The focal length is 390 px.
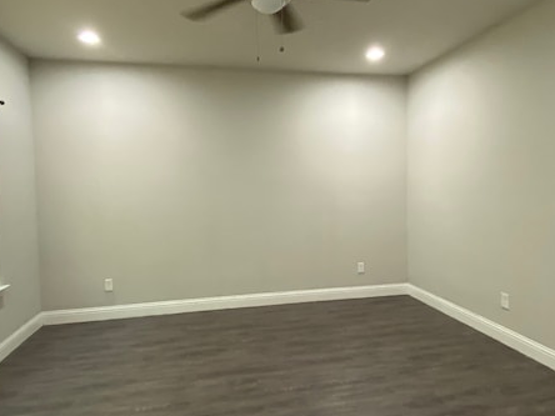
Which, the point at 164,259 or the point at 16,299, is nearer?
the point at 16,299

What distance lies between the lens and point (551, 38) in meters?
2.72

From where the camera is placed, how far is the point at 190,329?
3.72m

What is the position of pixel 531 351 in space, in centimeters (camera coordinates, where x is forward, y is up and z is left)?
(296, -108, -192)

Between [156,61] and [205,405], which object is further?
[156,61]

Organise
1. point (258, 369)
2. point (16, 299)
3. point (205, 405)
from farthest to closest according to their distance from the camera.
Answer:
point (16, 299) > point (258, 369) > point (205, 405)

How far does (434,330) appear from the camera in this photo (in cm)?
356

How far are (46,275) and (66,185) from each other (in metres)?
0.92

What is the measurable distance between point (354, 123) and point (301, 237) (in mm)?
1457

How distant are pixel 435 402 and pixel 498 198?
1.80 meters

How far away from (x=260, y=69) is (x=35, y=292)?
3.19 meters

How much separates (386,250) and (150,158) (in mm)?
2872

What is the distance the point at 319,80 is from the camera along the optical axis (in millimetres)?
4439

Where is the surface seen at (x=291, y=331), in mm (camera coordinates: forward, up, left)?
(3588, -1122, -132)

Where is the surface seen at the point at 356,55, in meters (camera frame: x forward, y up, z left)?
(3.87, 1.51, -0.78)

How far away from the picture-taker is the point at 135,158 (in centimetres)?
406

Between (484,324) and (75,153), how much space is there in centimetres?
417

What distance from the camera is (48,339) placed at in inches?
140

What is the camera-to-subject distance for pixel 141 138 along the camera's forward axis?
4067 mm

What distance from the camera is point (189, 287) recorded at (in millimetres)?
4250

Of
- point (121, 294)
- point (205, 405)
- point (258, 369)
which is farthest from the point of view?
point (121, 294)

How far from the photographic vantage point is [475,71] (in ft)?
11.4

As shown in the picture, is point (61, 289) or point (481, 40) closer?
point (481, 40)
